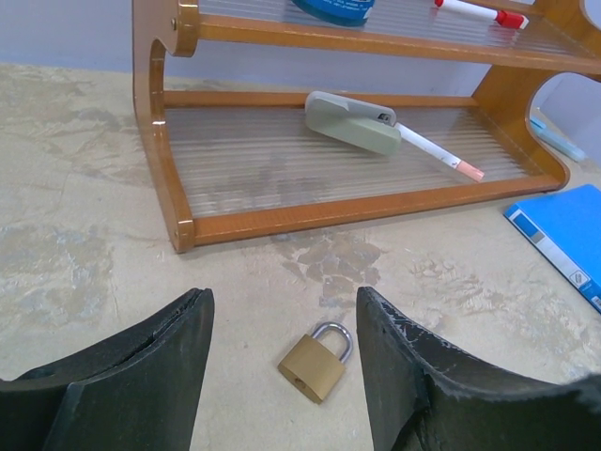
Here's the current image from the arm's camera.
Looking at the picture, what's the actual width of the brass padlock? Answer in a sentence. The real-world width of the brass padlock is close to 3.6 cm.
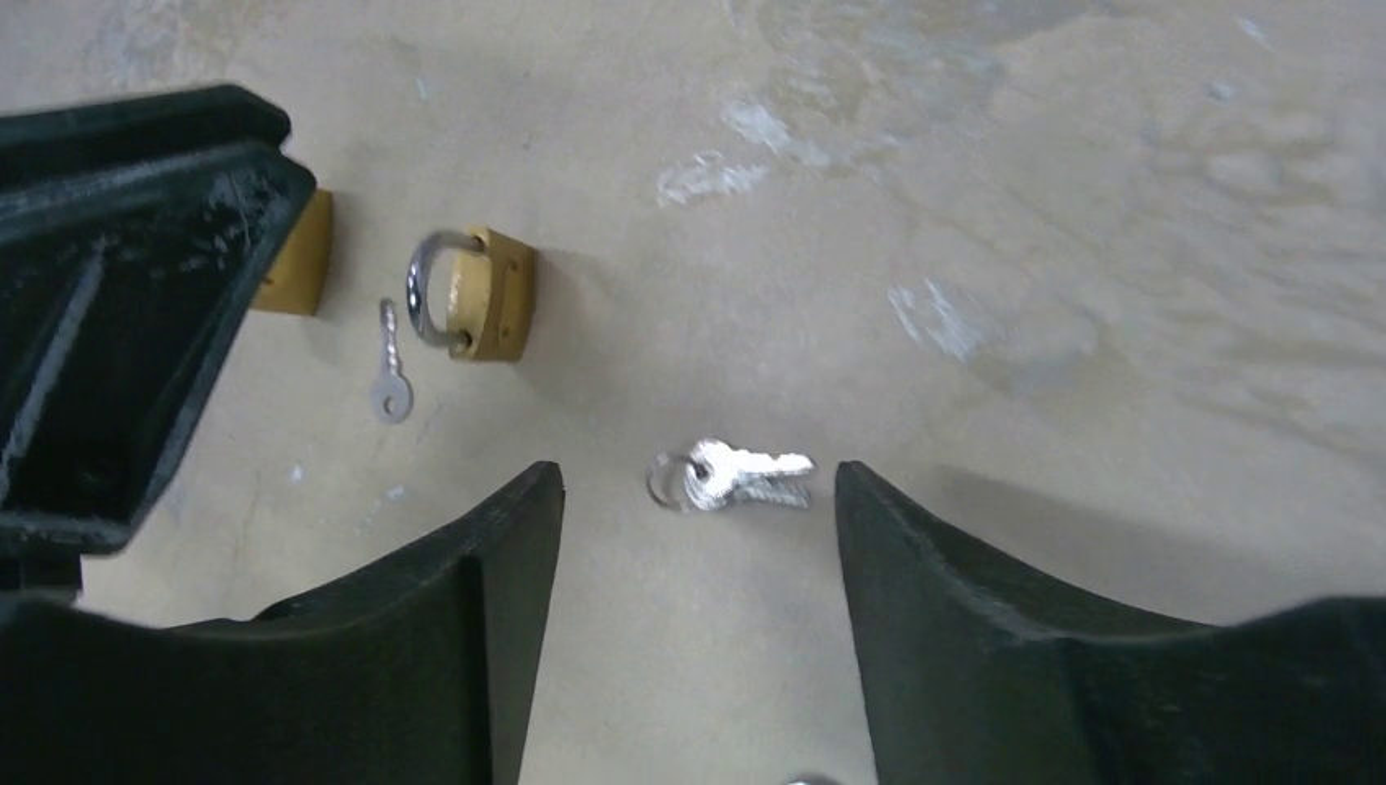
Looking at the picture, what's the actual width of the smaller brass padlock near (482, 334)? Answer in a sentence. The real-world width of the smaller brass padlock near (482, 334) is close to 4.0 cm.
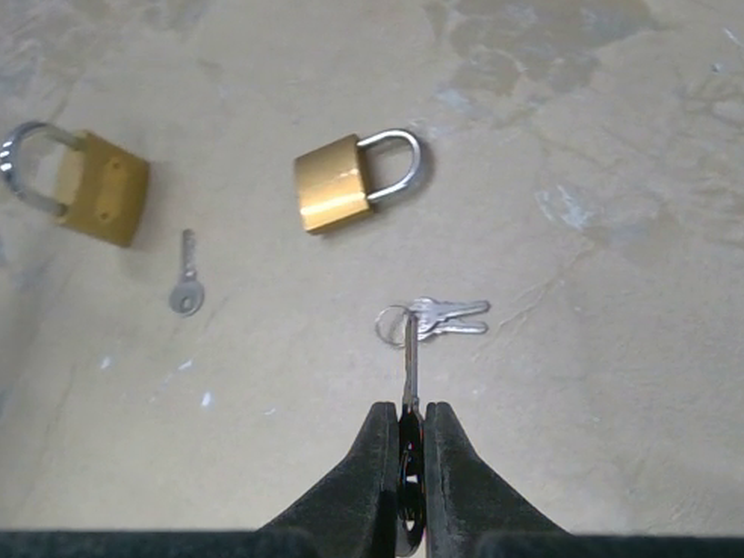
Looking at the picture, what's the actual width of the padlock near (94, 203)? Answer in a sentence. The real-world width of the padlock near (94, 203) is close to 4.6 cm.
